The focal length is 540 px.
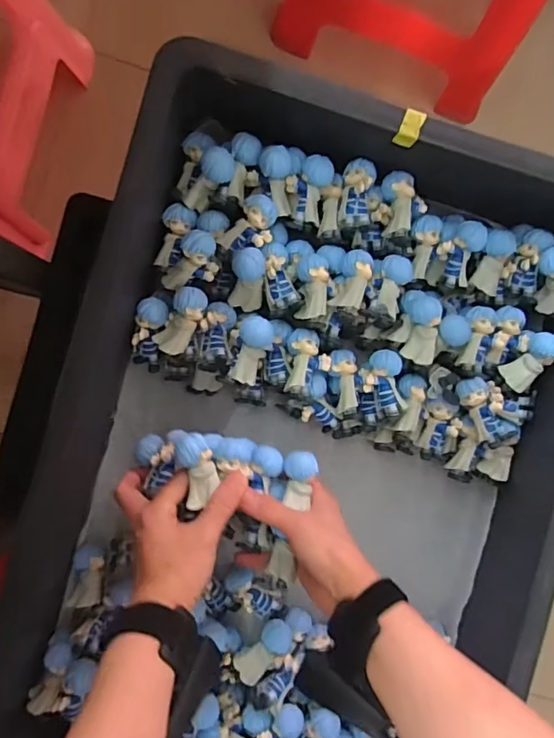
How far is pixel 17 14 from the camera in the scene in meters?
0.633

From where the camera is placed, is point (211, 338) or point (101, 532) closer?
point (211, 338)

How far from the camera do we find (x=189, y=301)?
43.7cm

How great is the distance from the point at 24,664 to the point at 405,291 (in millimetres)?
446

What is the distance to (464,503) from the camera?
51.3 centimetres

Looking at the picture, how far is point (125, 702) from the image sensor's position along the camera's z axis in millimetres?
294

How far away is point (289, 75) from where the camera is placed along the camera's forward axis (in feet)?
1.313

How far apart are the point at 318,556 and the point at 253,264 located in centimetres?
23.2

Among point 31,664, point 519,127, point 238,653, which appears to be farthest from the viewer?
point 519,127

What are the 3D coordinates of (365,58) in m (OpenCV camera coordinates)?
(0.148, -0.514, 0.885)

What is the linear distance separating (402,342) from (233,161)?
20.8 cm

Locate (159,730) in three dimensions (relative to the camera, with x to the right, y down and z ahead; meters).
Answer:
(-0.067, 0.209, 0.309)

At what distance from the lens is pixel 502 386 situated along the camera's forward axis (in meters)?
0.468

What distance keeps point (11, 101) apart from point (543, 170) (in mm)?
602

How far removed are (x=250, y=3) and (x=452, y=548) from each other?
829mm

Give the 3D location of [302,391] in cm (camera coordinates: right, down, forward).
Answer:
(2.2, 1.9, 45.4)

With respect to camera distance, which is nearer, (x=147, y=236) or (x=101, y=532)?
(x=147, y=236)

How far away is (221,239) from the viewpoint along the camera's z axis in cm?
44.7

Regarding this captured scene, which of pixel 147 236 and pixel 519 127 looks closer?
pixel 147 236

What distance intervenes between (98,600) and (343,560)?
0.747 feet

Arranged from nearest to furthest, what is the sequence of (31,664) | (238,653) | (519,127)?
(31,664)
(238,653)
(519,127)

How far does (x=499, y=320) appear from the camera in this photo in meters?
0.474

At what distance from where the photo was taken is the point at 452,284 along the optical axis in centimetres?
47.4
